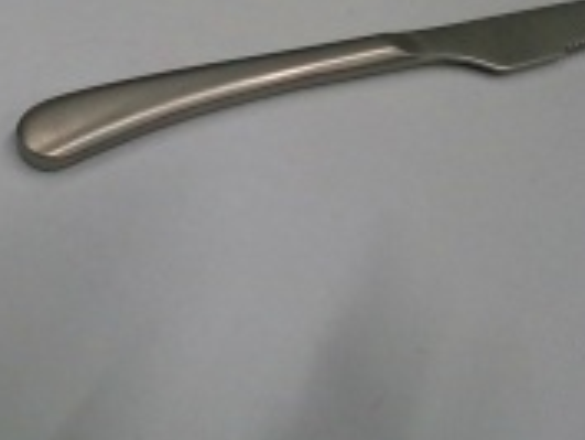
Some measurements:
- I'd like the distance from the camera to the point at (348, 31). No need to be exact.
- Maybe 219 mm.
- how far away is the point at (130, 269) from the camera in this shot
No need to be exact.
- It's 154 mm away.
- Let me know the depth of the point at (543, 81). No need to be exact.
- Somewhere near 226 mm.
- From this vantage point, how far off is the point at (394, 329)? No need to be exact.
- 163 mm, roughly.
